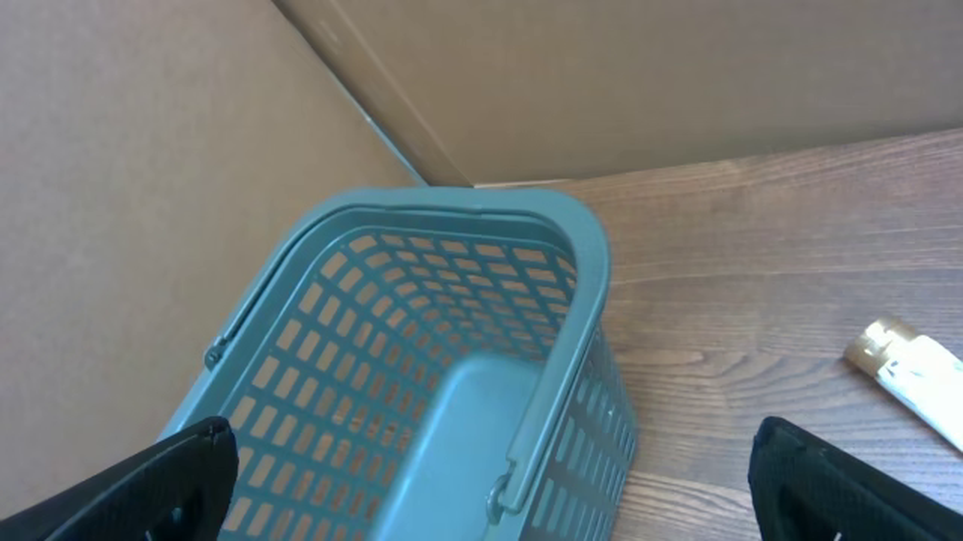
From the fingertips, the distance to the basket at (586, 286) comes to 16.5 cm.
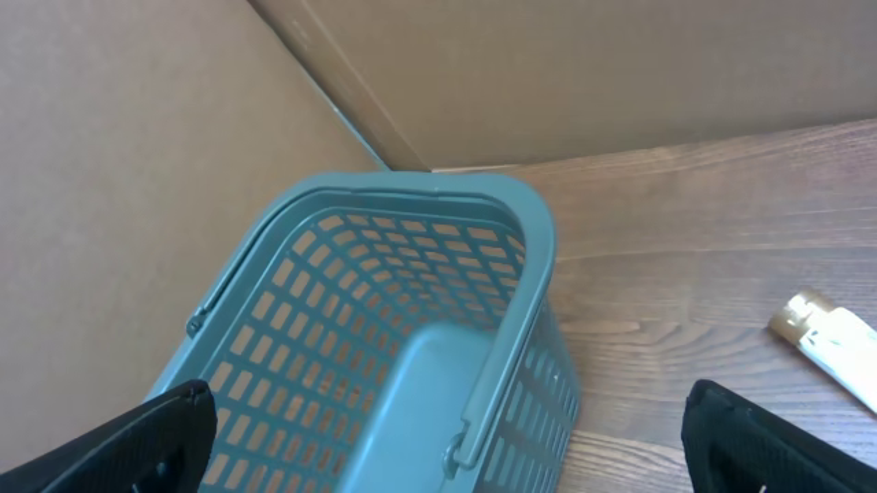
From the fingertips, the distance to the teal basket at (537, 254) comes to 16.8 cm.
